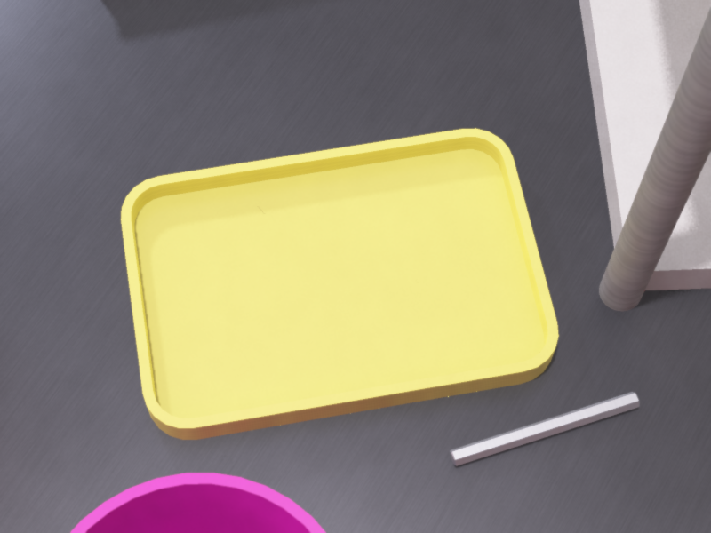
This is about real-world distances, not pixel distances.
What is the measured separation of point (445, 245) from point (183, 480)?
0.499 feet

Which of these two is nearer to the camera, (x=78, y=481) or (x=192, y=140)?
(x=78, y=481)

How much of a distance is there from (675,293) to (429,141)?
100 millimetres

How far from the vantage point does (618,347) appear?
0.471 metres

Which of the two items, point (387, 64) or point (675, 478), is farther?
point (387, 64)

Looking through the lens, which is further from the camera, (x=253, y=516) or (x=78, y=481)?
(x=78, y=481)

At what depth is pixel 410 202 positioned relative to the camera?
491mm

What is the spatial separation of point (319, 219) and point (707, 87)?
0.173 m

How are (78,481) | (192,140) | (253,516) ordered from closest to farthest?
(253,516)
(78,481)
(192,140)

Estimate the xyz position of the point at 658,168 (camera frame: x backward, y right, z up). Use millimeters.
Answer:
(-394, 86, 28)

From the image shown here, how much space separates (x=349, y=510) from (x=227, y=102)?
16.0cm

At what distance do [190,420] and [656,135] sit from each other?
7.48 inches

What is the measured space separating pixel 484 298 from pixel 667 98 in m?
0.099

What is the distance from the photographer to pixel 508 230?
1.595ft

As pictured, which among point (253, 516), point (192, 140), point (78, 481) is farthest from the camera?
point (192, 140)

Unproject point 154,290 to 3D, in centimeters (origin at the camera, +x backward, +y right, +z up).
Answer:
(-47.5, -6.9, -0.8)

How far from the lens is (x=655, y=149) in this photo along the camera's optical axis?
1.288 feet

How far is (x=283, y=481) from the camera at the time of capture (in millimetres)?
450

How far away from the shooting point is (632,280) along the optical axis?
454 millimetres

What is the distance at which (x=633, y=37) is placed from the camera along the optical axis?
50.6cm

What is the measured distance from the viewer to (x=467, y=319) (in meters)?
0.472

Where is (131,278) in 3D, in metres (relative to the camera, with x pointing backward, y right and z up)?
(-0.468, -0.075, -0.004)

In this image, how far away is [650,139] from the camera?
48.7 cm
